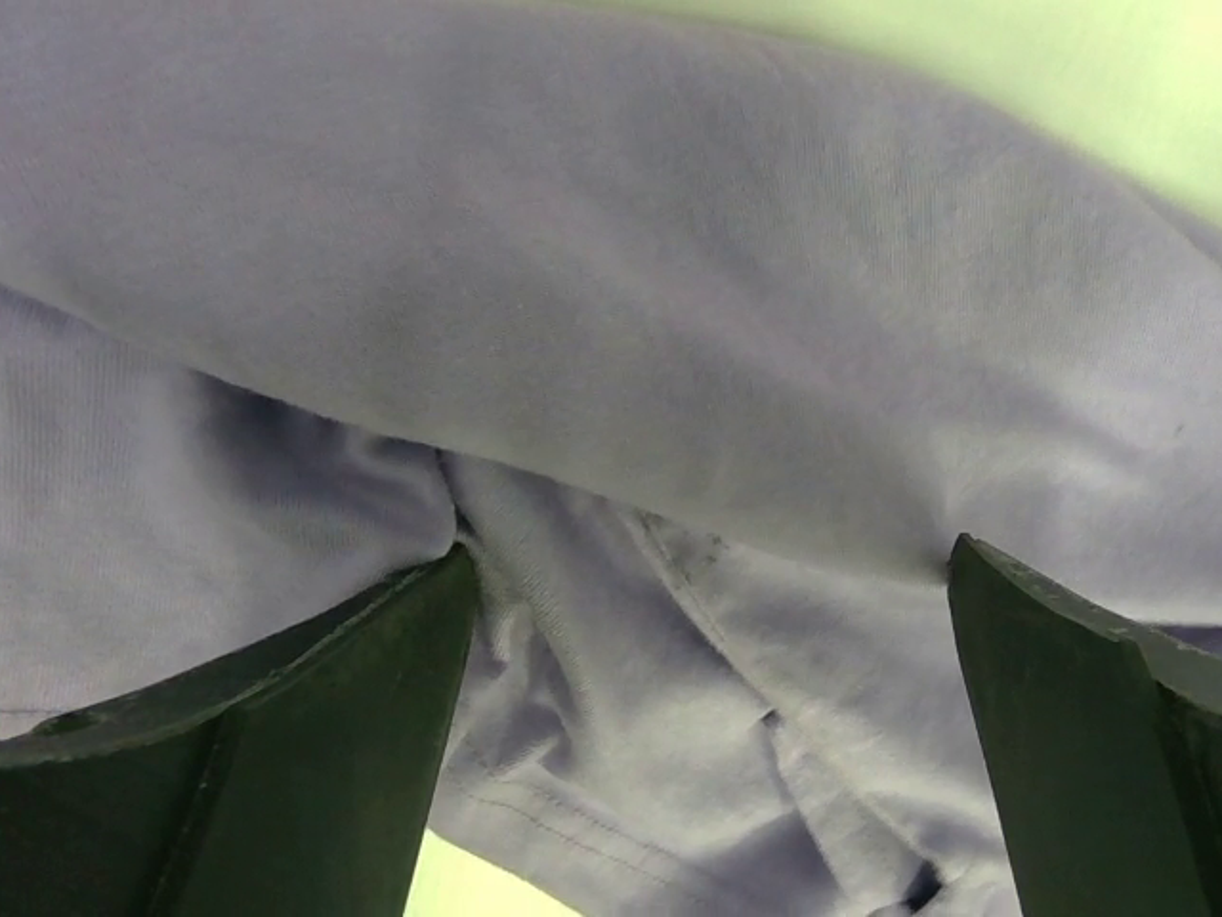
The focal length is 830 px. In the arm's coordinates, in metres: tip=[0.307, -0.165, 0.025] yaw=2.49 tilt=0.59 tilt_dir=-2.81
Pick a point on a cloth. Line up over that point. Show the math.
Cloth: pixel (778, 329)
Going straight down, the gripper lands at: (694, 541)
Error right in the picture ~ 0.016 m
Error up in the picture ~ 0.040 m
Picture right, in the arm's axes = (cos(yaw), sin(yaw)) = (cos(2.49), sin(2.49)) = (-0.795, 0.606)
Picture up, in the arm's axes = (-sin(yaw), cos(yaw)) = (-0.606, -0.795)
Move = error right * picture right + error up * picture up = 0.016 * (-0.795, 0.606) + 0.040 * (-0.606, -0.795) = (-0.037, -0.022) m
Goal = tip + move = (0.307, -0.165) + (-0.037, -0.022) = (0.270, -0.187) m
Length of the move = sqrt((-0.037)**2 + (-0.022)**2) = 0.043 m
Lined up already (within 0.02 m)? 0.043 >= 0.02, so no
